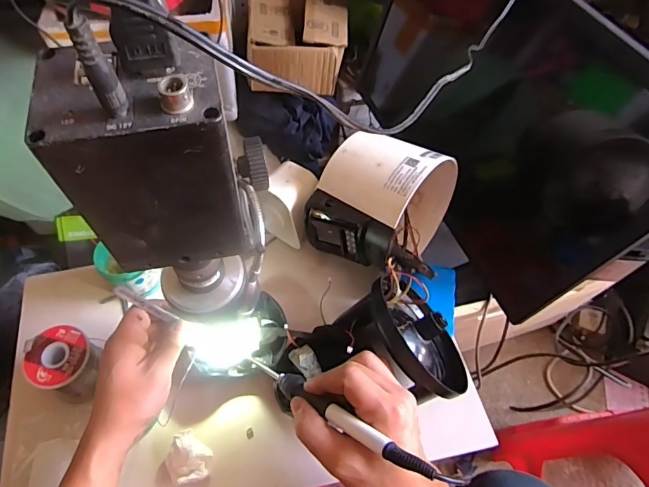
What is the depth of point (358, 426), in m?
0.320
